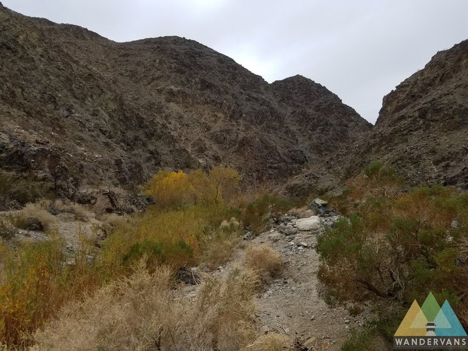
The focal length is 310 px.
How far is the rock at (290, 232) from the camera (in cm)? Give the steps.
Opposite edges: (283, 232), (297, 231)
Real span ≈ 37.2 cm
Span in the image = √((297 − 283)² + (232 − 231)²) = 14 px
Depth = focal length × real span ÷ span in the image = 310 × 37.2 ÷ 14 = 823.7 cm
